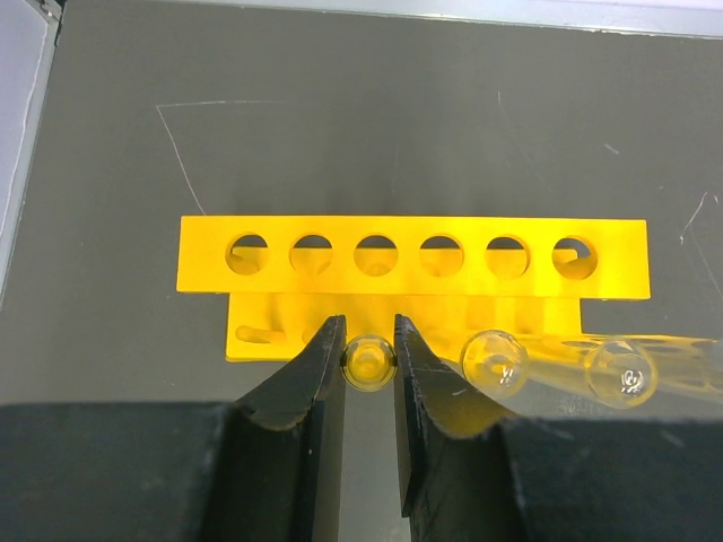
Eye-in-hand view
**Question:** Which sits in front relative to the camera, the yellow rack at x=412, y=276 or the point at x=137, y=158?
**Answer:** The yellow rack at x=412, y=276

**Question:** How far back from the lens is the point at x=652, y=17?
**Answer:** 32.7 cm

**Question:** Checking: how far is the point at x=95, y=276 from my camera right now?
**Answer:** 31.1 cm

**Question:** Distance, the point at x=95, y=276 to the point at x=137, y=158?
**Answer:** 9.0 cm

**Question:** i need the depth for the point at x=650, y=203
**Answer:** 30.4 cm

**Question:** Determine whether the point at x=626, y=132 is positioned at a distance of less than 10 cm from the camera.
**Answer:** No

